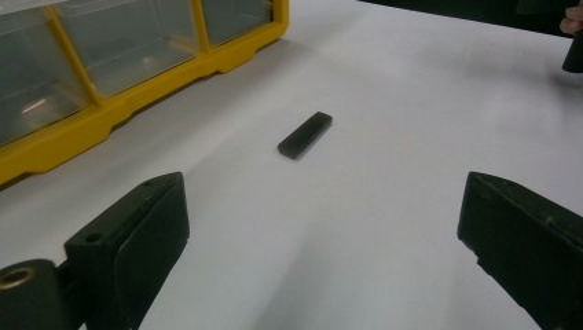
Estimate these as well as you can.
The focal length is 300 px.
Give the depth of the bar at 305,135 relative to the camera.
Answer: 25.1 centimeters
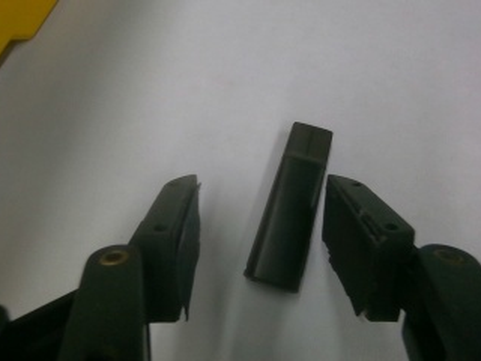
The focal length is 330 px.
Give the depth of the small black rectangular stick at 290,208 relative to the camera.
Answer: 11.5 centimeters
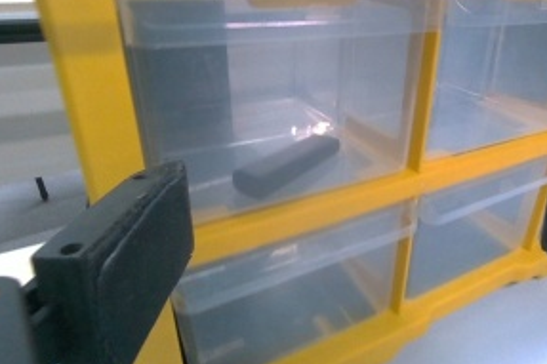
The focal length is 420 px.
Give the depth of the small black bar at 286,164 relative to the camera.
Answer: 16.4 centimeters
